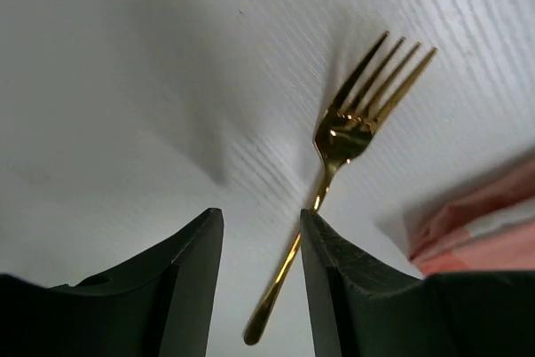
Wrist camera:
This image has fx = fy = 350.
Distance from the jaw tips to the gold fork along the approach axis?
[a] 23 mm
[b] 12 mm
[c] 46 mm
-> a
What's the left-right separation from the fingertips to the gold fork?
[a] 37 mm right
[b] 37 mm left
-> a
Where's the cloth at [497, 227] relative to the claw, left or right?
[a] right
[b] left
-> a
